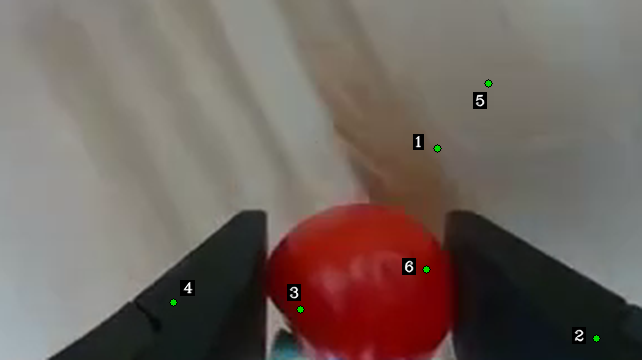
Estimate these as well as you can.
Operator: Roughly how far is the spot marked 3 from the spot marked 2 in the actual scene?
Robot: 38 mm
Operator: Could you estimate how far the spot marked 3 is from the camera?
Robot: 95 mm
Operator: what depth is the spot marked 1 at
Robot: 113 mm
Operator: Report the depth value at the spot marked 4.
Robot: 75 mm
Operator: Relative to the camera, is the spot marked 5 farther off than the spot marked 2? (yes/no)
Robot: Yes
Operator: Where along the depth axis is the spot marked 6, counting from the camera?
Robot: 96 mm
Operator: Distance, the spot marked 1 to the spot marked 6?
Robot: 25 mm
